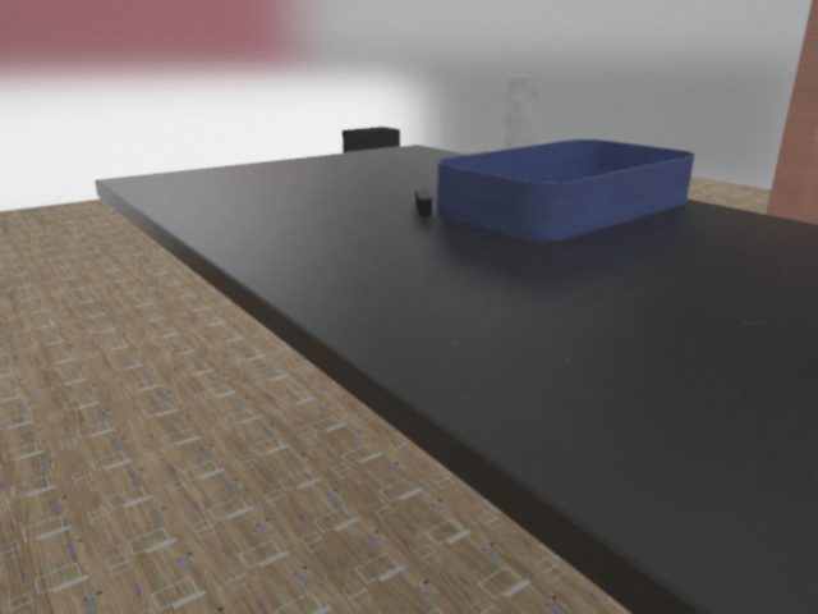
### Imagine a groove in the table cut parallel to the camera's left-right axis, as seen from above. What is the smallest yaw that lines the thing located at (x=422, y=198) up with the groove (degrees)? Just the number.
85

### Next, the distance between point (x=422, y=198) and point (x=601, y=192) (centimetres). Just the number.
22

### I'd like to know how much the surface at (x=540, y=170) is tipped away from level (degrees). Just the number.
90

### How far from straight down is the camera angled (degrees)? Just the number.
68

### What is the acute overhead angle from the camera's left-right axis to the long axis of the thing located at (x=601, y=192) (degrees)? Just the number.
40

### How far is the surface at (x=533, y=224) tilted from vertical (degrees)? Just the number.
0

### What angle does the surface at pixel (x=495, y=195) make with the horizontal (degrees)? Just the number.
90

